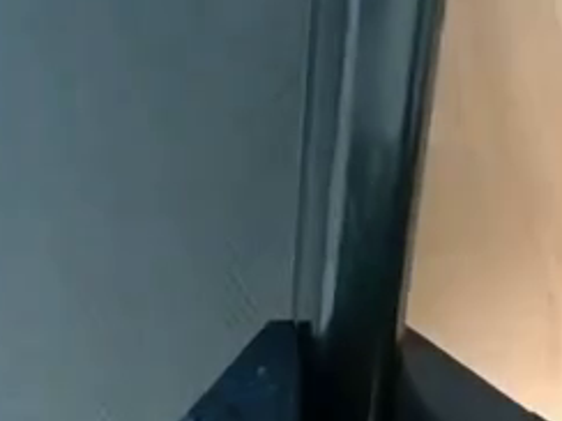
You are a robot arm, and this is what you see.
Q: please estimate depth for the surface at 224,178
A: 5.5 in
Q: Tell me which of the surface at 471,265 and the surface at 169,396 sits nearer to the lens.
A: the surface at 471,265
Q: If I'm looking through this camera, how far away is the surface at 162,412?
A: 5.9 in
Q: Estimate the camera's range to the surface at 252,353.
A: 3.6 in
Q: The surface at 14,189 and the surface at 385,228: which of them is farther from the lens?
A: the surface at 14,189
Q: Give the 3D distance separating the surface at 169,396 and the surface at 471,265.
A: 2.6 in
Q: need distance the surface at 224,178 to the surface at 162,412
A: 2.0 in
